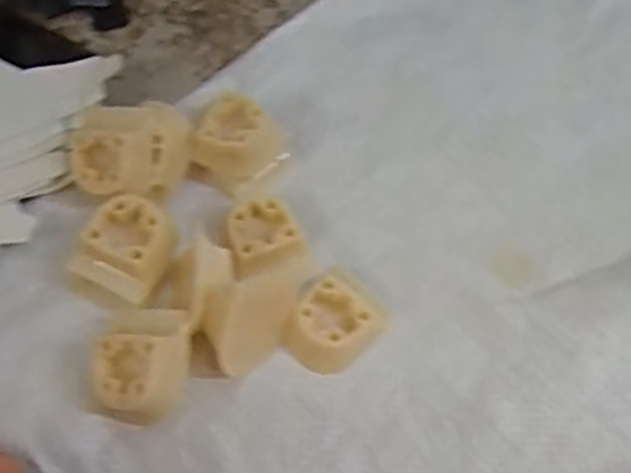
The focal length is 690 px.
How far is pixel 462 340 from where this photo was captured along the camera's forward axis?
310 millimetres

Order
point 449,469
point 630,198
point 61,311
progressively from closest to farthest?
1. point 449,469
2. point 61,311
3. point 630,198

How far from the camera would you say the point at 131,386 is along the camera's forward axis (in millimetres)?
270

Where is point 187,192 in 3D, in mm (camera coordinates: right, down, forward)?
(-64, -22, 341)

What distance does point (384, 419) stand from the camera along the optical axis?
0.29 metres

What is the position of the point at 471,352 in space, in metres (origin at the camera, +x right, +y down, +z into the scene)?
(0.070, 0.052, 0.306)

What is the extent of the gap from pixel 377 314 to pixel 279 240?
0.184 ft

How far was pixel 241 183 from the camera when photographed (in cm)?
33.9

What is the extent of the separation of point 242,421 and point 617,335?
0.17 m

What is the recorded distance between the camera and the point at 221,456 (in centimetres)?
28.1

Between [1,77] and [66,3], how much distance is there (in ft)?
0.21

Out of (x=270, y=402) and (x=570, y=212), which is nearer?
(x=270, y=402)

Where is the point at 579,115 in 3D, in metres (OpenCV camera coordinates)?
(0.143, -0.065, 0.371)

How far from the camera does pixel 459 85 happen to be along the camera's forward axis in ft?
1.24

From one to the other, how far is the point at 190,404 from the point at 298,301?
63 millimetres

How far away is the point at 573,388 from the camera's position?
0.30 metres

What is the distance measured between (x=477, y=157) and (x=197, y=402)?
18.6cm

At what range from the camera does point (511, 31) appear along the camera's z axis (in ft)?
1.31

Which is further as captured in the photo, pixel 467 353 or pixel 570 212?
pixel 570 212

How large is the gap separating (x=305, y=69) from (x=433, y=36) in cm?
7.8

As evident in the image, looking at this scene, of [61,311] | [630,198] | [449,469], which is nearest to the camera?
[449,469]

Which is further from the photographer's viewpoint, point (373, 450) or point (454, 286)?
point (454, 286)

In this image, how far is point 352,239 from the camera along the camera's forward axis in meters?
0.33
